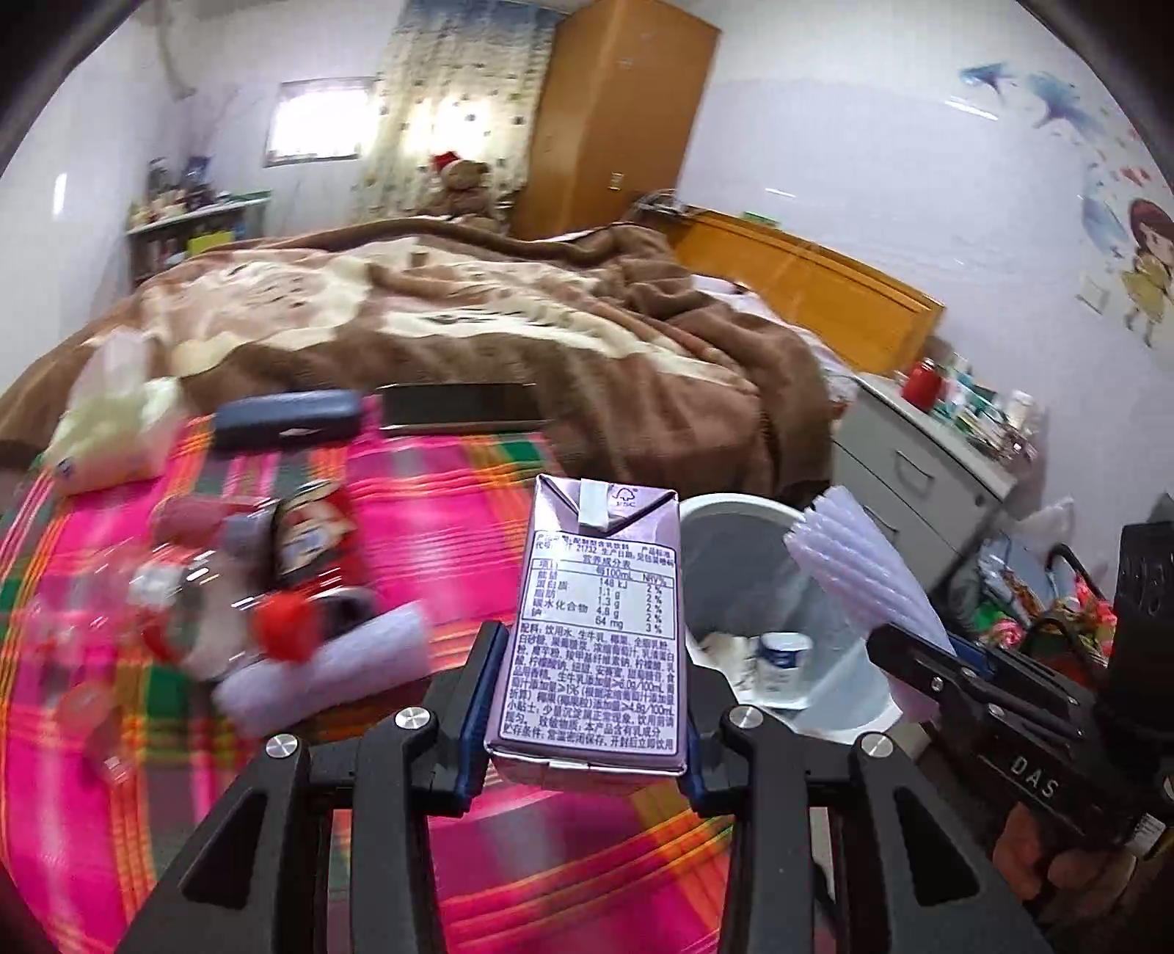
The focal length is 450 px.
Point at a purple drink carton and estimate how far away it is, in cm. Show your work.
Pixel: (598, 623)
Edges: (518, 614), (683, 635)
Apparent size = √((683 - 518)² + (635 - 614)²) = 166 px
Real size ≈ 3.5 cm
Depth = focal length × real size / apparent size = 450 × 3.5 / 166 = 9.5 cm
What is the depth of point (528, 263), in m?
1.20
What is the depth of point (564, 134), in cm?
149.7
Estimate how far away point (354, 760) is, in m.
0.07
